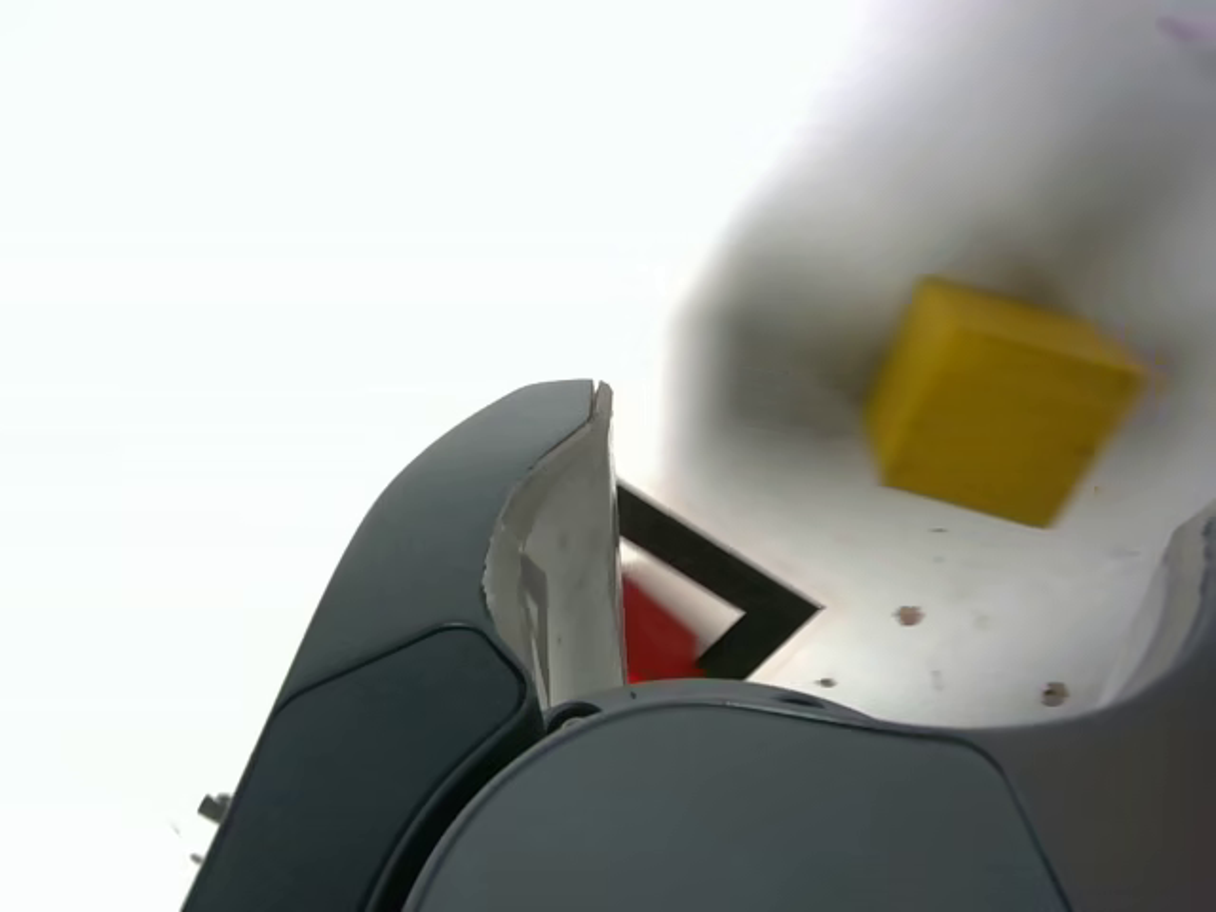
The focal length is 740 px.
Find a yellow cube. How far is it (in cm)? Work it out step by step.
Position in the image: (1000, 399)
Edge pixels: (880, 372), (1107, 439)
Size in pixels = √((1107 - 880)² + (439 - 372)²) = 237 px
Actual size ≈ 5.4 cm
Distance = focal length · actual size / size in pixels = 740 · 5.4 / 237 = 16.9 cm
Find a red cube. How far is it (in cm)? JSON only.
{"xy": [652, 637], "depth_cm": 23.5}
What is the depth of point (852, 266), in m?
0.186
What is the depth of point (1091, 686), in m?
0.232
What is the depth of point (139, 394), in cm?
24.6
